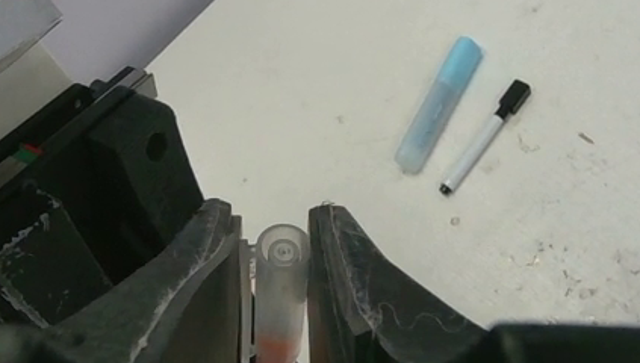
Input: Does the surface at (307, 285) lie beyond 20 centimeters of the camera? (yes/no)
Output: No
